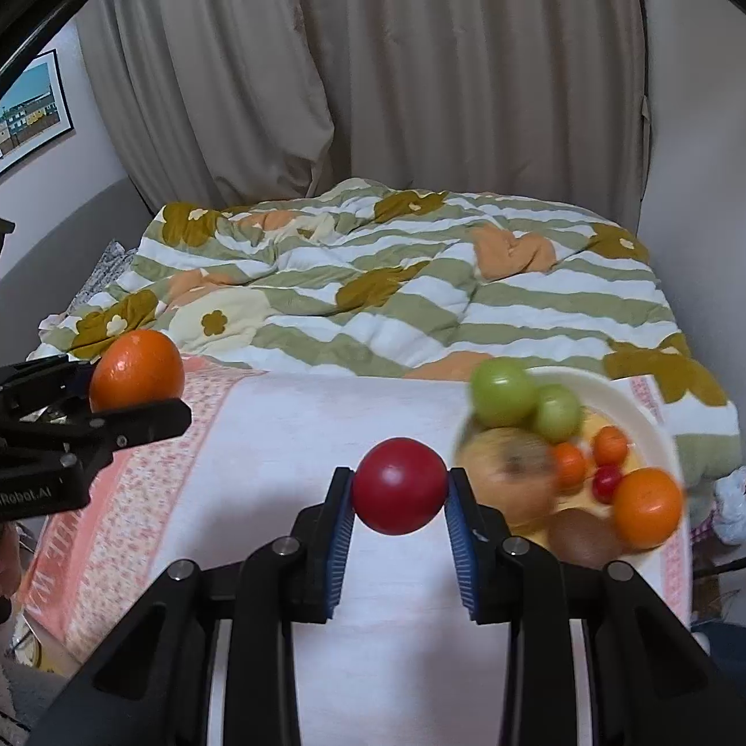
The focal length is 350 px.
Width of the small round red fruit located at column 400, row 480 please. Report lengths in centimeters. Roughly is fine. 3 cm
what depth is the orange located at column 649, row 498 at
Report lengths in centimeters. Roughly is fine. 19 cm
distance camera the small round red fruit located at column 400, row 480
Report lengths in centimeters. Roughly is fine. 10 cm
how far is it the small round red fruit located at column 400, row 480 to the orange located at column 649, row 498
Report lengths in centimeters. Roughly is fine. 19 cm
